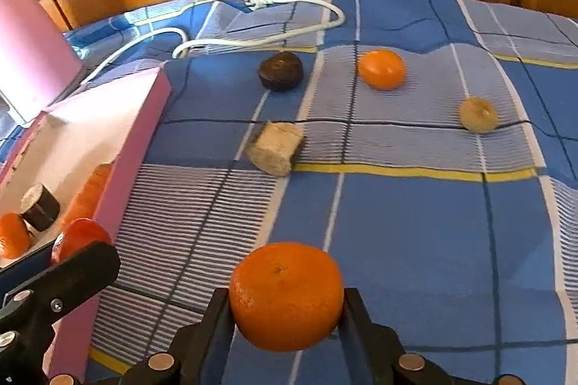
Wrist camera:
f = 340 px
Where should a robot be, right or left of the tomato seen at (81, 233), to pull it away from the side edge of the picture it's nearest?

right

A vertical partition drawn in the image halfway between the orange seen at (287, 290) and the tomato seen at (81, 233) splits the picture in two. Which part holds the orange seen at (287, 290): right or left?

right

